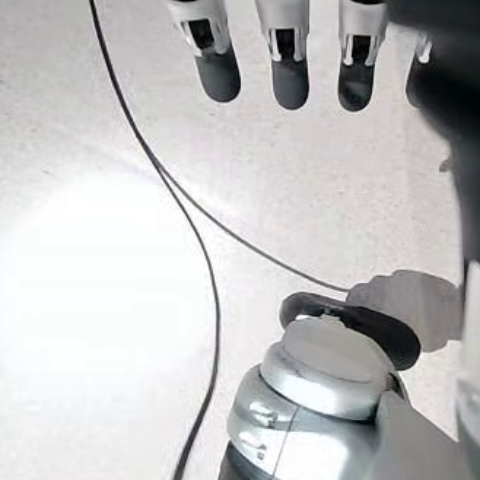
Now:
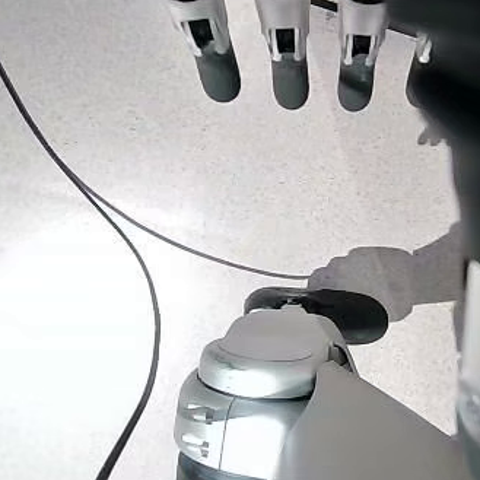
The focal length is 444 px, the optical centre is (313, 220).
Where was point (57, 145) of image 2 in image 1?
[140, 117]
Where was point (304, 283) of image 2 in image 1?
[343, 296]
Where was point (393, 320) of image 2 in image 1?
[424, 351]
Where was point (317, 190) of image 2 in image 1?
[374, 207]
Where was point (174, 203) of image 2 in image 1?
[235, 192]
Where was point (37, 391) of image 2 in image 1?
[73, 345]
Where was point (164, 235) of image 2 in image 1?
[221, 223]
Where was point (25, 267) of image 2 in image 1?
[85, 226]
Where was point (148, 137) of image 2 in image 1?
[223, 125]
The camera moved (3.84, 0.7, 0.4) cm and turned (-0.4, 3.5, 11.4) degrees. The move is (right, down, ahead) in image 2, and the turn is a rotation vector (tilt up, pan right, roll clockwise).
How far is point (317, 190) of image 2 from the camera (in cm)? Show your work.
In image 1: (374, 207)
Lens distortion: small
Corrected for the turn = (374, 207) rotated by (0.4, -3.5, -11.4) degrees = (343, 195)
Disparity in x = 343 − 317 = 26 px
Pixels from centre = 343 − 313 = 30 px
Depth = (focal length × move right − pixels from centre × move ahead) ÷ disparity = (444 × 3.84 − 30 × 0.4) ÷ 26 = (1704.96 − 12) ÷ 26 = 1692.96 ÷ 26 = 65.1 cm
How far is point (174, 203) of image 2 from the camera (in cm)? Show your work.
In image 1: (235, 192)
Lens distortion: small
Corrected for the turn = (235, 192) rotated by (0.4, -3.5, -11.4) degrees = (202, 207)
Disparity in x = 202 − 174 = 28 px
Pixels from centre = 202 − 313 = -111 px
Depth = (focal length × move right − pixels from centre × move ahead) ÷ disparity = (444 × 3.84 − (-111) × 0.4) ÷ 28 = (1704.96 − (-44.4)) ÷ 28 = 1749.36 ÷ 28 = 62.5 cm
